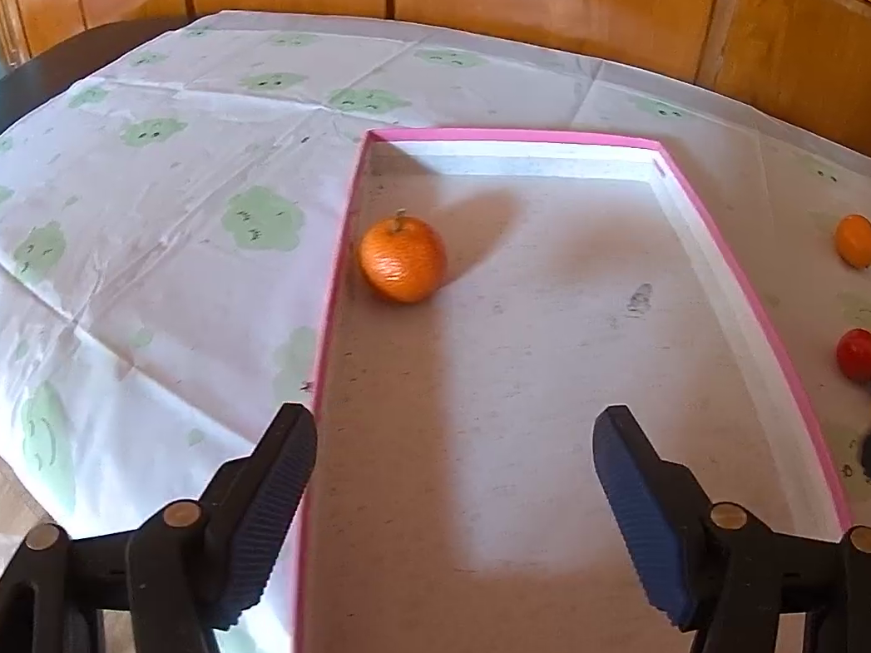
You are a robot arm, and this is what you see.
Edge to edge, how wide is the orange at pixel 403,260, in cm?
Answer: 3.6 cm
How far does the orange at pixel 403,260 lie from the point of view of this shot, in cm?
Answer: 21.6 cm
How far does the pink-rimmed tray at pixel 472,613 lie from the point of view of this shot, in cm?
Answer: 14.1 cm
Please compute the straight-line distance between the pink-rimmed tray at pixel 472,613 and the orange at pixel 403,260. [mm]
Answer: 141 mm
